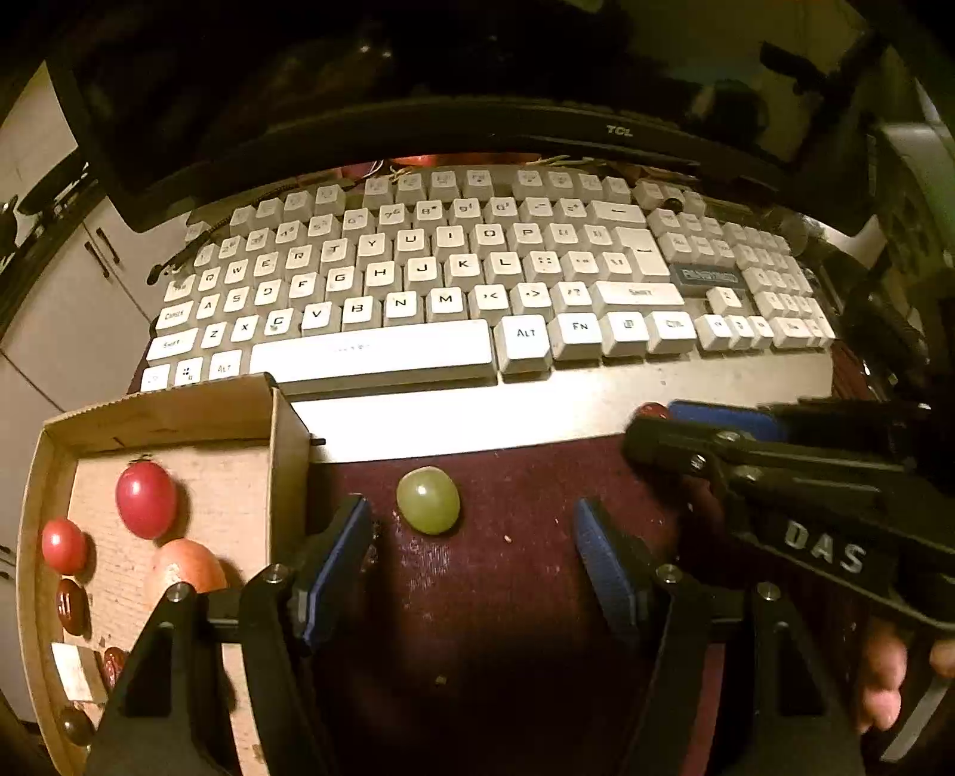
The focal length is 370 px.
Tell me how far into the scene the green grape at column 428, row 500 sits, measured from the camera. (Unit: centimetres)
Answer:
11.8 centimetres
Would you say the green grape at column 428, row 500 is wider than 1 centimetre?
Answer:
Yes
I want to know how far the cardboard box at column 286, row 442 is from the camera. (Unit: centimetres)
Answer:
11.1 centimetres
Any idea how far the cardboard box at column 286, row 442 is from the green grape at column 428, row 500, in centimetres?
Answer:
5.2 centimetres
